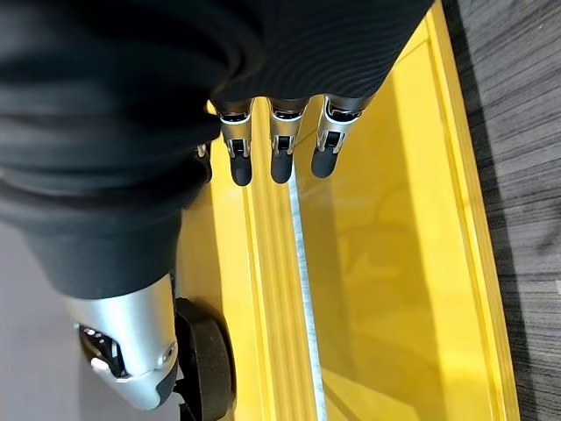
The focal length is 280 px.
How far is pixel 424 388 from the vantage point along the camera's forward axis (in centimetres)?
37.8

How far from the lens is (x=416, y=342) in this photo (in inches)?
15.15

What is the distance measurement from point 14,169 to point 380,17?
0.078 metres

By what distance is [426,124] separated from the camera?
1.171ft

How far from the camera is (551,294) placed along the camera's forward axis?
0.343 m

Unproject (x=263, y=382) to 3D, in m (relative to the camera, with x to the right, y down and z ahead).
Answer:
(-0.003, 0.113, 0.197)

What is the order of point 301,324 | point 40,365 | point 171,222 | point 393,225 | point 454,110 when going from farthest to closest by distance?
point 40,365
point 393,225
point 454,110
point 301,324
point 171,222

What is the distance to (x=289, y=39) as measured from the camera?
62 millimetres

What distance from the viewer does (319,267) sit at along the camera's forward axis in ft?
1.882

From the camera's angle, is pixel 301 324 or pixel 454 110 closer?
pixel 301 324

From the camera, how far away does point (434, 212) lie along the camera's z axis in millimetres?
354

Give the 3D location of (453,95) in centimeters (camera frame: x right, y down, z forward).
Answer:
(22.5, -15.5, 33.4)

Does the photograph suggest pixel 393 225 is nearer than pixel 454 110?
No

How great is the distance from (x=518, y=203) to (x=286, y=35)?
18.02 inches

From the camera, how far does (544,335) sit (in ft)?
1.148

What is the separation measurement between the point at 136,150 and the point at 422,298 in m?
0.416

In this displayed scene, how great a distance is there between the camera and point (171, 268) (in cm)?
7.4

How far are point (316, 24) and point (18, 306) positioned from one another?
27.38 inches

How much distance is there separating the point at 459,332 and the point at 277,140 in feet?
1.118

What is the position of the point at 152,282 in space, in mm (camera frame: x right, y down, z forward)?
(-29, 15, 70)

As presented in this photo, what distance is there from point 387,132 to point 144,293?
42.6cm

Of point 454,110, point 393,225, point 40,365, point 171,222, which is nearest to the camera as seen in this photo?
point 171,222

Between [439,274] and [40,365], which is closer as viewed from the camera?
[439,274]
